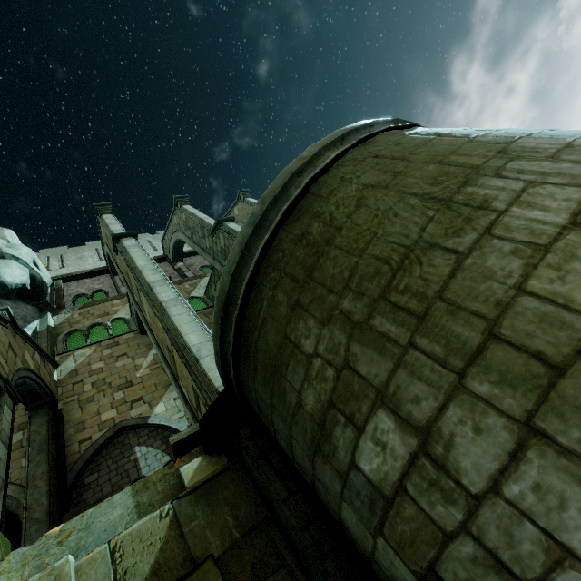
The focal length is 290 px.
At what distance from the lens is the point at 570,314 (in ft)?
5.23

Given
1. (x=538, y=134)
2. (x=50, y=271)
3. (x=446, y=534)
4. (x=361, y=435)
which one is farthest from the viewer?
(x=50, y=271)

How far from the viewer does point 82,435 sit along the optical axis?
10031 millimetres

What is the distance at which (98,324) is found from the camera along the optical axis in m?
15.6

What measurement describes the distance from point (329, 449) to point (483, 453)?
51.9 inches

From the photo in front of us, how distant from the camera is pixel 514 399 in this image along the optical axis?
163cm

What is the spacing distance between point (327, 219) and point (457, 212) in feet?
3.90

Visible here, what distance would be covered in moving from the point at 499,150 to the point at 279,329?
262 centimetres

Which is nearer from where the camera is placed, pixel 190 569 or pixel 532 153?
pixel 532 153

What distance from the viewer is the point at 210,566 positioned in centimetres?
311

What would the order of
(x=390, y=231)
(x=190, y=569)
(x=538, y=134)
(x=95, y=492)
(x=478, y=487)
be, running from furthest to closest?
1. (x=95, y=492)
2. (x=190, y=569)
3. (x=538, y=134)
4. (x=390, y=231)
5. (x=478, y=487)

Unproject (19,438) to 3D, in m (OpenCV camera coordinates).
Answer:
(-9.22, 5.02, 9.88)

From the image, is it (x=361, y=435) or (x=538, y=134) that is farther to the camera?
(x=538, y=134)

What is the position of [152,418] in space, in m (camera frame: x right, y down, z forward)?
(-5.03, 4.66, 10.62)

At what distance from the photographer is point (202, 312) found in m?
16.8

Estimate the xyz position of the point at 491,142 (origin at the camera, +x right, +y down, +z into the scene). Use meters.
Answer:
(1.89, -1.39, 2.72)

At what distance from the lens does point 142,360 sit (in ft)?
43.5

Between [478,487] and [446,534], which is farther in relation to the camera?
[446,534]

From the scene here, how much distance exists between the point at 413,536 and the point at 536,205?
2.43 metres

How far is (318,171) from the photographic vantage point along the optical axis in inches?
133

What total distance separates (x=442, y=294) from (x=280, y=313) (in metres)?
1.60

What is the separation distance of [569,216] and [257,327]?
281cm

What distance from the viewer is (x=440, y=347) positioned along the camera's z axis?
194cm
